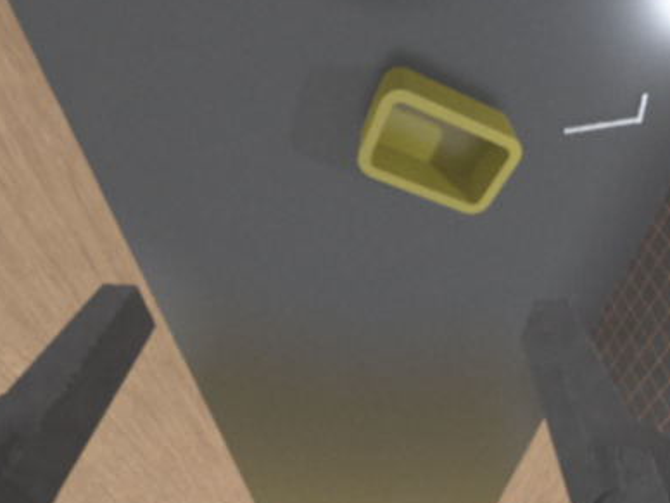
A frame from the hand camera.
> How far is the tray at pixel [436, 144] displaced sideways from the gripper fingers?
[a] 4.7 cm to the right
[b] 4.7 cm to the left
[a] 4.7 cm to the right
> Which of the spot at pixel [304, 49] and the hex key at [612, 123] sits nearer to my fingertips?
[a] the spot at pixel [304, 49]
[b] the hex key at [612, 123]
[a] the spot at pixel [304, 49]
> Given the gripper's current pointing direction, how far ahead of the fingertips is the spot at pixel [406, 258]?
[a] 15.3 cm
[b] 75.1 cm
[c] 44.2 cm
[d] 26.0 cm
[d] 26.0 cm
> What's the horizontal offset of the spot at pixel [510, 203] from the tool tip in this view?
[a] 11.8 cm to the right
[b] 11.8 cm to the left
[a] 11.8 cm to the right
